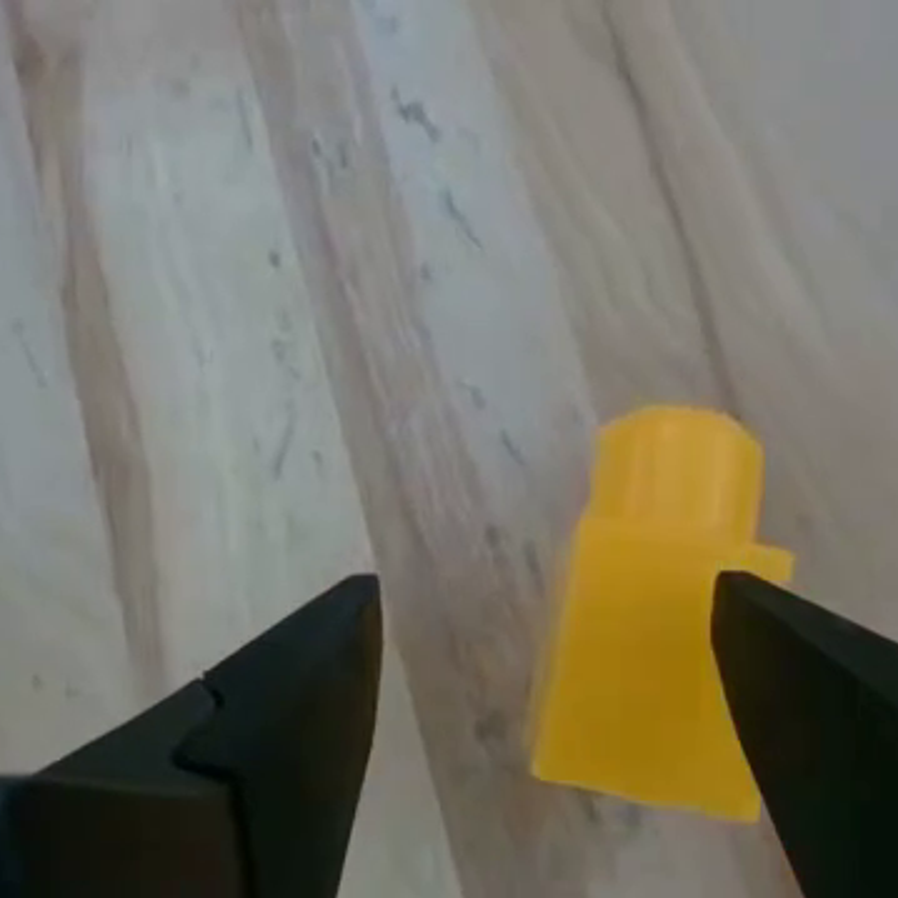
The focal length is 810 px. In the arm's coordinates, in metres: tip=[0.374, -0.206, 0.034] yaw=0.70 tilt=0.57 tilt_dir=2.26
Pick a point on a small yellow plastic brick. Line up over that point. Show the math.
Small yellow plastic brick: pixel (636, 739)
Going straight down, the gripper lands at: (522, 610)
Offset right in the picture ≈ 0.014 m
Offset up in the picture ≈ -0.019 m
Picture right, in the arm's axes = (cos(yaw), sin(yaw)) = (cos(0.70), sin(0.70)) = (0.765, 0.644)
Picture up, in the arm's axes = (-sin(yaw), cos(yaw)) = (-0.644, 0.765)
Move = offset right · picture right + offset up · picture up = 0.014 · (0.765, 0.644) + (-0.019) · (-0.644, 0.765) = (0.023, -0.006) m
New position = tip + move = (0.374, -0.206) + (0.023, -0.006) = (0.397, -0.212) m
Distance to move = √(0.023² + (-0.006)²) = 0.024 m
Lined up before the move (within 0.02 m)? 0.024 ≥ 0.02, so no
